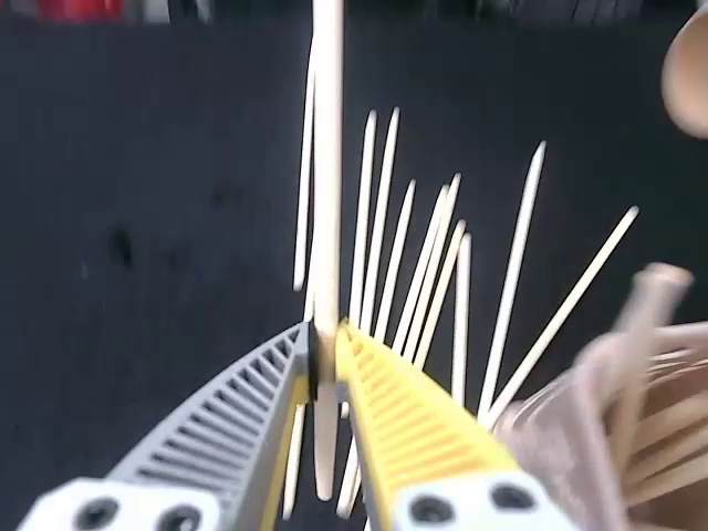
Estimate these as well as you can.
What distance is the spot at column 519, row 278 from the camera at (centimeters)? 31.2 centimeters
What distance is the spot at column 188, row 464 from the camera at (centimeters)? 8.4 centimeters
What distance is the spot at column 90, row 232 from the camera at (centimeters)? 35.8 centimeters
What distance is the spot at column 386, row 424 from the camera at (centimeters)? 9.6 centimeters
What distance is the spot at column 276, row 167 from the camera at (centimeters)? 36.3 centimeters
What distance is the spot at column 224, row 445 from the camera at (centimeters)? 8.9 centimeters
